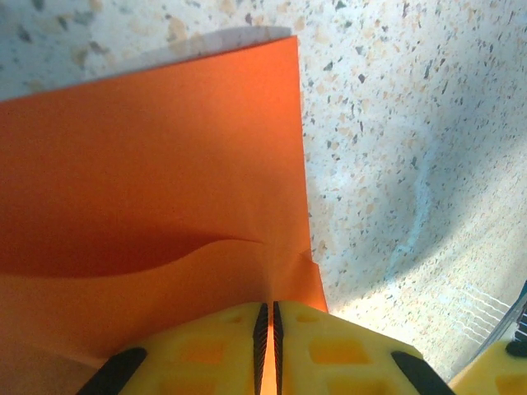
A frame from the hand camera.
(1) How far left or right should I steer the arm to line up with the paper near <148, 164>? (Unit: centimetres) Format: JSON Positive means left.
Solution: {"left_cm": 2.1}
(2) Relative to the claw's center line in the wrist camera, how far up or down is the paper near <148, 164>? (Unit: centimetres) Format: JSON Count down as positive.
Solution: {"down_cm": -5.2}
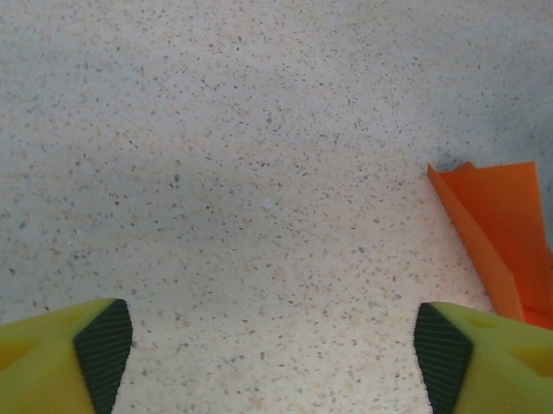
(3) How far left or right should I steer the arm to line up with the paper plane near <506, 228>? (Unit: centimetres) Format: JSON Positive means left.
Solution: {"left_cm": -15.9}
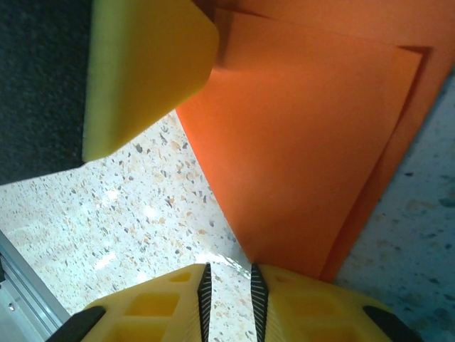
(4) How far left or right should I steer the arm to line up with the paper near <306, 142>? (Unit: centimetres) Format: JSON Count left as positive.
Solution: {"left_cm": -1.8}
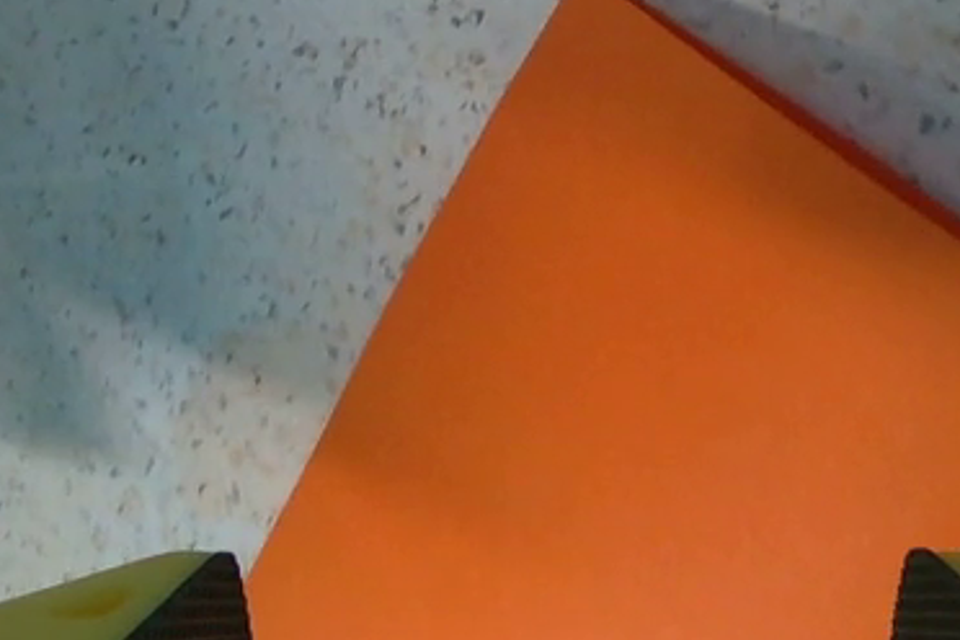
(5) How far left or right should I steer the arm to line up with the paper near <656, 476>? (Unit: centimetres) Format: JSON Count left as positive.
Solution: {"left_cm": -1.4}
